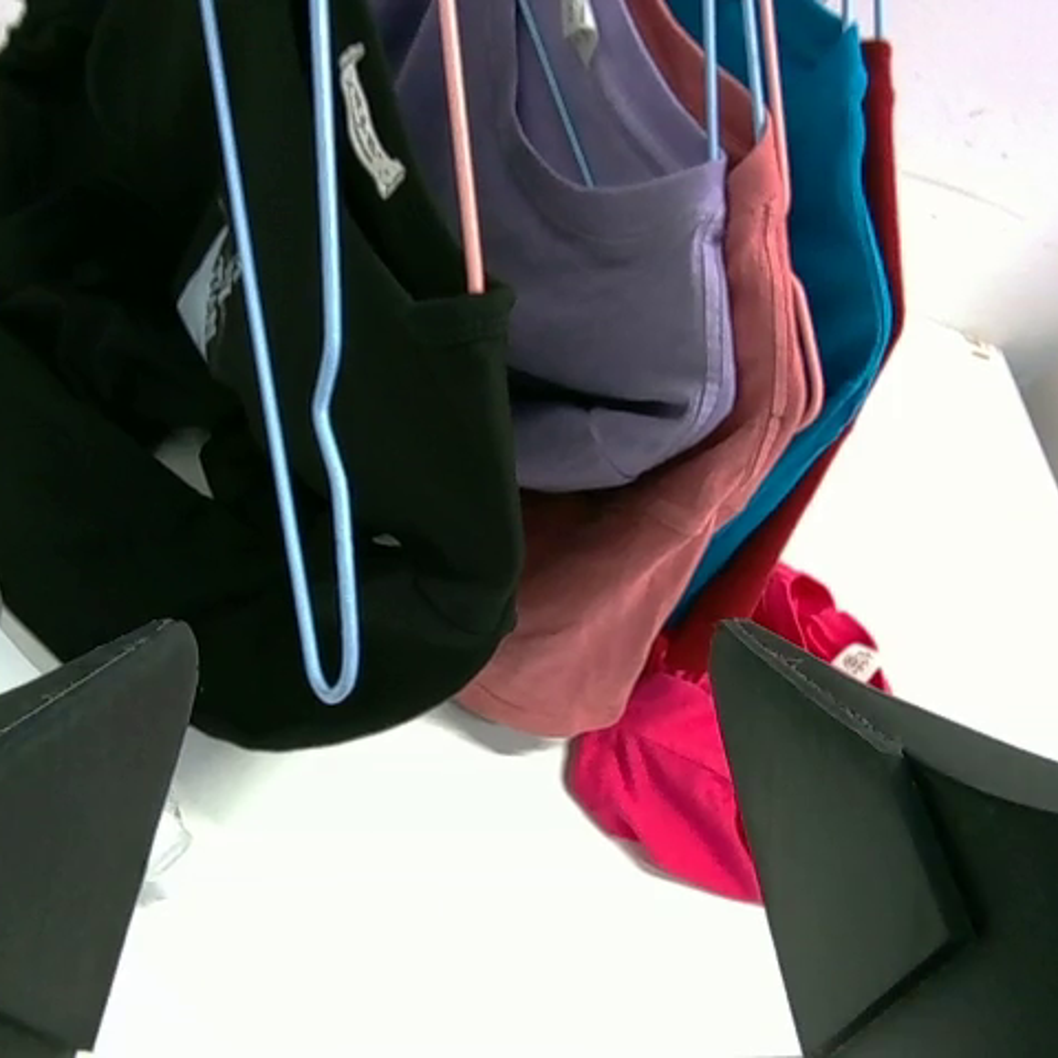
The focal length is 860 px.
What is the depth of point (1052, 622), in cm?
76.5
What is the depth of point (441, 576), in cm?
28.4
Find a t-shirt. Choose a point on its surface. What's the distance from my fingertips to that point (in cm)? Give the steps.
Where the fingertips would meet: at (450, 635), depth ~ 14.9 cm
T-shirt: at (613, 265), depth ~ 37.0 cm
Ahead = object depth - fingertip depth = 37.0 - 14.9 = 22.1 cm
Right of the fingertips ~ 6.2 cm
Down from the fingertips ~ -13.5 cm
Distance = sqrt(ahead**2 + right**2 + down**2) = sqrt(22.1**2 + 6.2**2 + (-13.5)**2) = 26.6 cm
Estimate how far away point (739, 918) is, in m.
0.522
